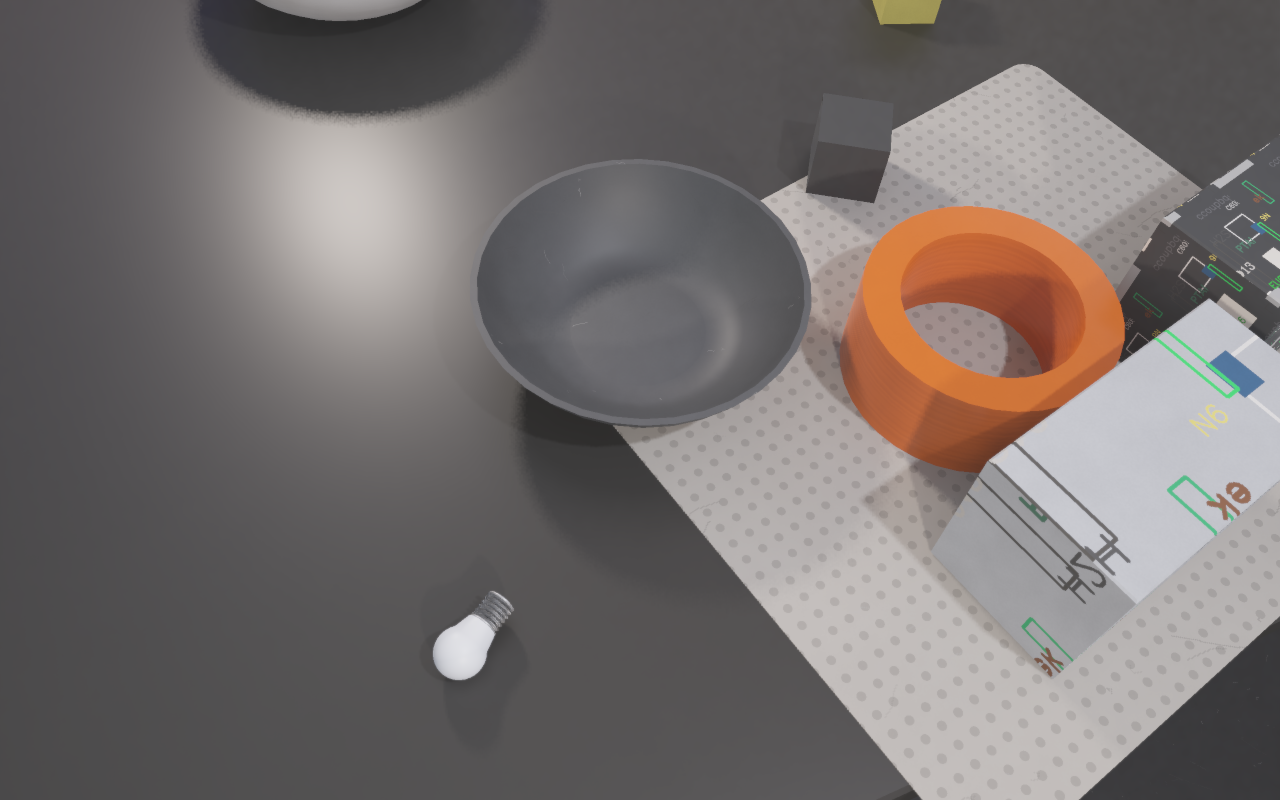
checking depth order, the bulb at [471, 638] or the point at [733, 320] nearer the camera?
the bulb at [471, 638]
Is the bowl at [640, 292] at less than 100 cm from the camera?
yep
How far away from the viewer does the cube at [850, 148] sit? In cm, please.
50.7 cm
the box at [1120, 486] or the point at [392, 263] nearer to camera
the box at [1120, 486]
